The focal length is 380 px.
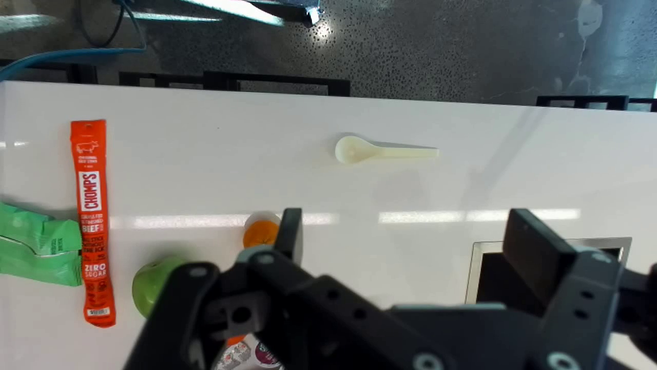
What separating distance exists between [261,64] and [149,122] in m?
0.843

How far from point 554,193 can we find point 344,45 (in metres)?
0.881

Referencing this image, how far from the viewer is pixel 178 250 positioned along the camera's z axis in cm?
47.3

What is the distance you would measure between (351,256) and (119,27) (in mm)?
1043

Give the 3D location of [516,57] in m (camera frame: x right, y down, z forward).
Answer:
(0.667, -0.466, 1.362)

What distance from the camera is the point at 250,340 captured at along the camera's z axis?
518 millimetres

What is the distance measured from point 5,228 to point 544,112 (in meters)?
0.686

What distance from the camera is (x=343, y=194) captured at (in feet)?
1.635

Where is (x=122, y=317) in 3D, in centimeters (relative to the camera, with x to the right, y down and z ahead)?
(-26.5, 16.6, 47.9)

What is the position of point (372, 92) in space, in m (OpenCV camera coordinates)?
(0.143, -0.326, 1.298)

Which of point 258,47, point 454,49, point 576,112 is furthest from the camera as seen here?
point 454,49

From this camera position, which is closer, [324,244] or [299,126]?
[299,126]

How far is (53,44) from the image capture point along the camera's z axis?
3.558 ft

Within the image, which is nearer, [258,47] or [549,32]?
[258,47]

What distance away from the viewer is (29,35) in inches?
42.02

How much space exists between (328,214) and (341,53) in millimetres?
890

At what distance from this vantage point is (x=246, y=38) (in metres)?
1.186

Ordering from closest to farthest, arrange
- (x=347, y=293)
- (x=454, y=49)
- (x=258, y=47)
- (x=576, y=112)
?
(x=347, y=293) → (x=576, y=112) → (x=258, y=47) → (x=454, y=49)

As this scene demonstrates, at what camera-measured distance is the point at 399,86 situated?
4.293ft

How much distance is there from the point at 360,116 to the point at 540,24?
1.228 metres

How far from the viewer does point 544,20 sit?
1351mm

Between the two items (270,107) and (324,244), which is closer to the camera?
(270,107)

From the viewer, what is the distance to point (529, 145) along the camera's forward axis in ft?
1.761
